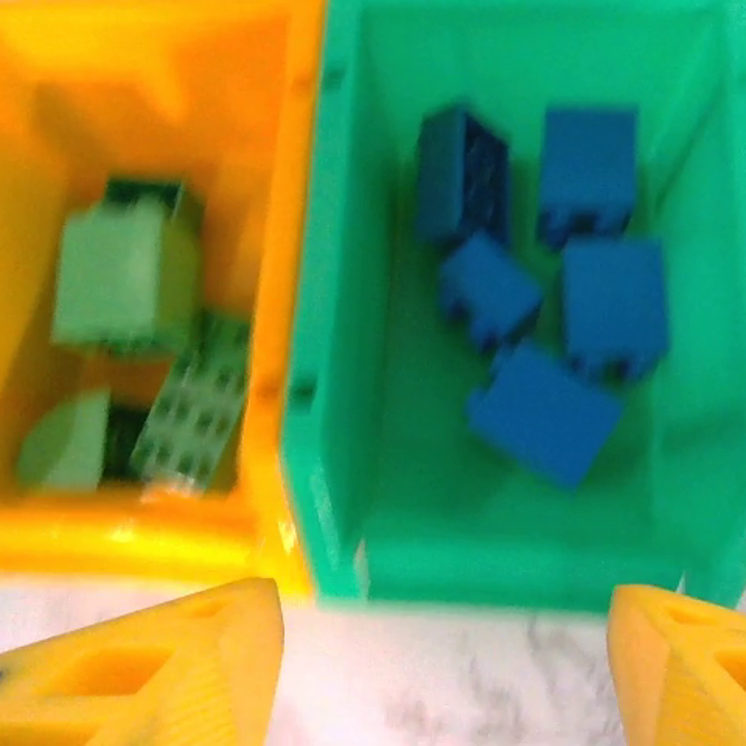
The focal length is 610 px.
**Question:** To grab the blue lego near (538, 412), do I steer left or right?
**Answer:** right

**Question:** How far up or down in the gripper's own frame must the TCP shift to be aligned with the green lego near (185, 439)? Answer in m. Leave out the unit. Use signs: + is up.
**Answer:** -0.034

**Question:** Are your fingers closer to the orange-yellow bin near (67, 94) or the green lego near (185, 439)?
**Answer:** green lego

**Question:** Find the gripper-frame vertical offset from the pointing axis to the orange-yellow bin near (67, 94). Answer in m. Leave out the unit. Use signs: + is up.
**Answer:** 0.074

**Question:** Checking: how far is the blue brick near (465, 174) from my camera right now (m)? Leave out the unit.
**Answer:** 0.211

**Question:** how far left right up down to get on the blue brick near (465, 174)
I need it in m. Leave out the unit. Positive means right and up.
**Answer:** (0.006, 0.048)

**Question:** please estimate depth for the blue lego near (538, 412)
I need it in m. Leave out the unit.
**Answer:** 0.188

